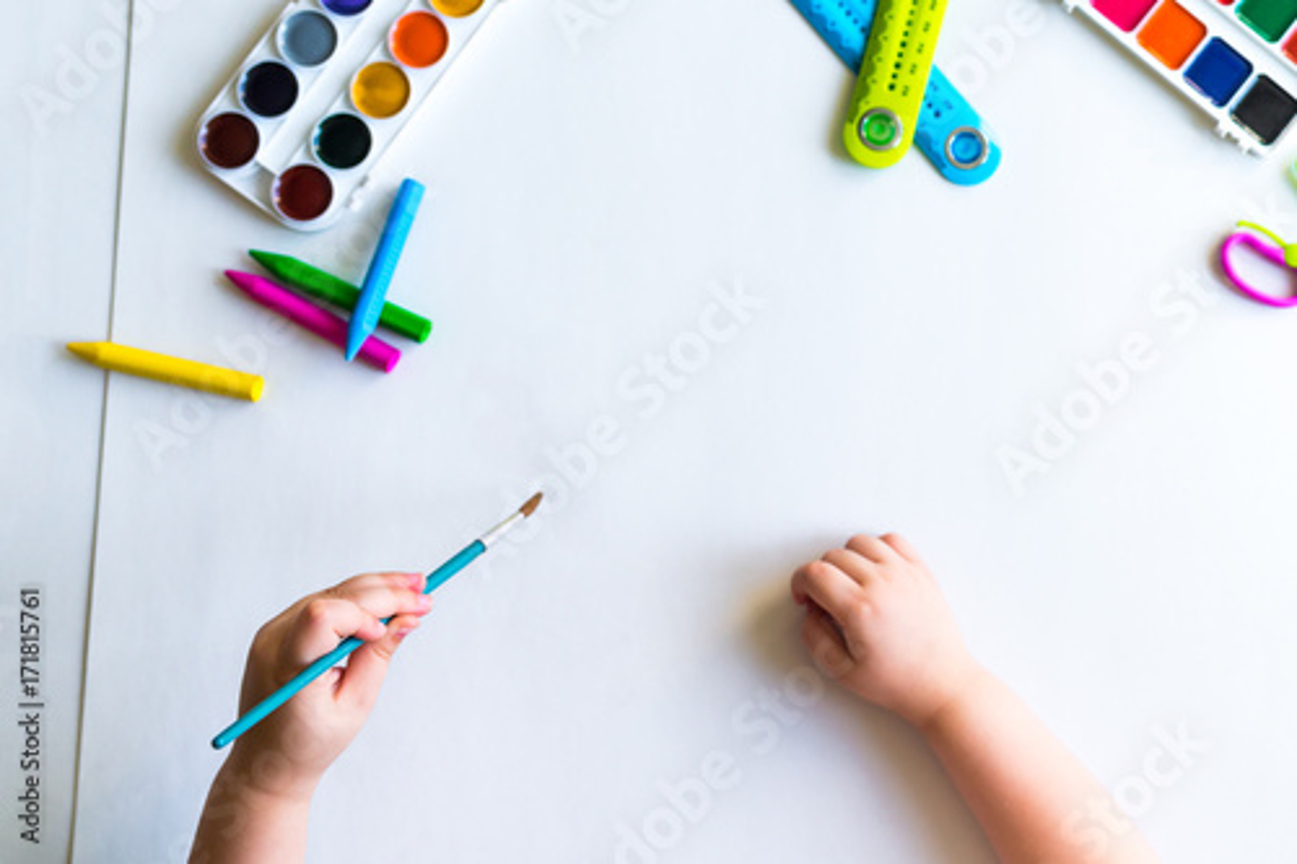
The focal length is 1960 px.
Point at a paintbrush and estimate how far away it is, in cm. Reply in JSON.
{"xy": [356, 642], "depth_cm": 75.3}
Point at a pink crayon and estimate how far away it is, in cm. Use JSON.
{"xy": [312, 317], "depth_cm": 85.9}
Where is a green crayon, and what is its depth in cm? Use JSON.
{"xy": [341, 294], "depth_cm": 85.9}
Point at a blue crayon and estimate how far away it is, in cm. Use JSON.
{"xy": [382, 265], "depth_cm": 85.1}
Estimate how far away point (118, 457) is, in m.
0.866
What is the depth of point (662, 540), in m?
0.862
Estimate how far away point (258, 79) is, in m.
0.863
